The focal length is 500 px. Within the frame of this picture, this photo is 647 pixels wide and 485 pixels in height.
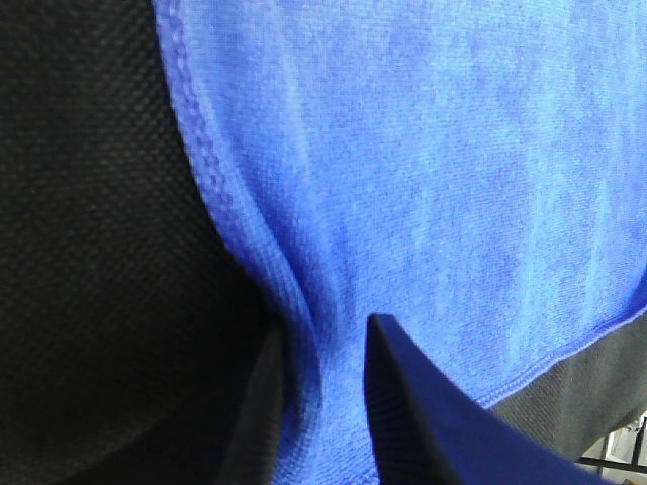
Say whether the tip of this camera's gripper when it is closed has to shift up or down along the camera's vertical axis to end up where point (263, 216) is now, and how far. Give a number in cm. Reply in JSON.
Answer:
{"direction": "up", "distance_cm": 3.3}

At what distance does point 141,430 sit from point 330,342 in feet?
0.159

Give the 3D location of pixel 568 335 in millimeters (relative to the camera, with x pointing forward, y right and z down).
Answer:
(231, 113, 53)

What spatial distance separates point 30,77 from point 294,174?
0.053 meters

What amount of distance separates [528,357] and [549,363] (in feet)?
0.062

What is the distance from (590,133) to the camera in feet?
0.672

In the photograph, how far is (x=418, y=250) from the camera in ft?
0.483

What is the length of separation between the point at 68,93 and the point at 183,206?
28 millimetres

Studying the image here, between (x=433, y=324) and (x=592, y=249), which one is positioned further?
(x=592, y=249)

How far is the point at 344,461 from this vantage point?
142 millimetres

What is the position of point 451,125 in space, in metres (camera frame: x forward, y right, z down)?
(0.145, 0.038, -0.028)

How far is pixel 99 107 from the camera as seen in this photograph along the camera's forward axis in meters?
0.084

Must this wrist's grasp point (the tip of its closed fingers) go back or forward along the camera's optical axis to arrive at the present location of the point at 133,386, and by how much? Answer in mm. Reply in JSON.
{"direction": "back", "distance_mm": 23}

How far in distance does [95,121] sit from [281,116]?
0.037m

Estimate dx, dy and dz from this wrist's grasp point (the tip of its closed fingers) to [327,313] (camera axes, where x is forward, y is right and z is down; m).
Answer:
(0.005, 0.001, -0.008)

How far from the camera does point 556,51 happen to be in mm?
176

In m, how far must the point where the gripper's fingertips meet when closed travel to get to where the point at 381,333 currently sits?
0.022

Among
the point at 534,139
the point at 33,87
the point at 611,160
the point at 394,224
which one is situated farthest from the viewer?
the point at 611,160

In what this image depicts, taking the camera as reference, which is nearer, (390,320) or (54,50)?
(54,50)

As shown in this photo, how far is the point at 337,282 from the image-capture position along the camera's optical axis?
0.417 feet

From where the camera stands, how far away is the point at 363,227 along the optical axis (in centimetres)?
13.0

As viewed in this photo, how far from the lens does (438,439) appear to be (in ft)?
0.228

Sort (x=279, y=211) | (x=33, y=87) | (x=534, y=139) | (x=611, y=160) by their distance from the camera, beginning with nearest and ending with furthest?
1. (x=33, y=87)
2. (x=279, y=211)
3. (x=534, y=139)
4. (x=611, y=160)

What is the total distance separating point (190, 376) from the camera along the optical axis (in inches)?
4.17

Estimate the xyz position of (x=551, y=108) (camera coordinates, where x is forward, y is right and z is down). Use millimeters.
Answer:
(181, 83, -40)

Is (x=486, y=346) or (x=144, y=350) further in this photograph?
(x=486, y=346)

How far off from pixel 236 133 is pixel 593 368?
0.255 m
